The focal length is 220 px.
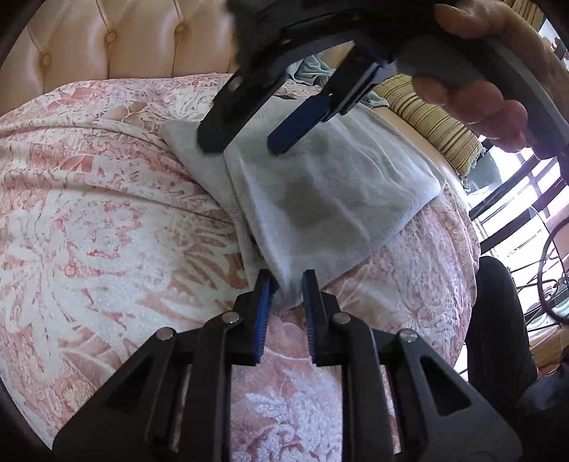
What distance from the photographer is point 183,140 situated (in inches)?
6.26

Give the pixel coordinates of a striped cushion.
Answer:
(437, 124)

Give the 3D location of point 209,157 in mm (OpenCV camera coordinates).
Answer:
(-60, -54, 157)

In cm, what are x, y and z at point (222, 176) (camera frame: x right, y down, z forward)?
(-4.7, -3.8, 15.4)

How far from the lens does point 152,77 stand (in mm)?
271

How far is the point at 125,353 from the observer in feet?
0.225

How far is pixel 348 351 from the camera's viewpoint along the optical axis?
6.2 cm

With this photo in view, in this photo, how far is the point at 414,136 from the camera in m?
0.640

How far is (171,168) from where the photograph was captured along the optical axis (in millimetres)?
155

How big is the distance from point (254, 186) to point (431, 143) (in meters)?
0.844

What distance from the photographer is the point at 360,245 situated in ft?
0.515

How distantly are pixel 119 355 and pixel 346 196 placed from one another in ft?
0.624

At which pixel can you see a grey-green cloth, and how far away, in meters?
(309,71), 0.429 meters

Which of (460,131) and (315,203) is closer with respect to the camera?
(315,203)

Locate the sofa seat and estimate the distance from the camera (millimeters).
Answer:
(107,231), 97 millimeters

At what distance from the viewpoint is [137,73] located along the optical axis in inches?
9.63

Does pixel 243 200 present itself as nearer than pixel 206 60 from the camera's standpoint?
Yes

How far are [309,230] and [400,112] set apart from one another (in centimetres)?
83.6

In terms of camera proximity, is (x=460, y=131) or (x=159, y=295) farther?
(x=460, y=131)

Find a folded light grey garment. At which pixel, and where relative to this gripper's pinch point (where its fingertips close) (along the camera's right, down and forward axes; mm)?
(320, 199), offset (26, -56, 36)

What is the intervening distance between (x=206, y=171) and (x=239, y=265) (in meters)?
0.075
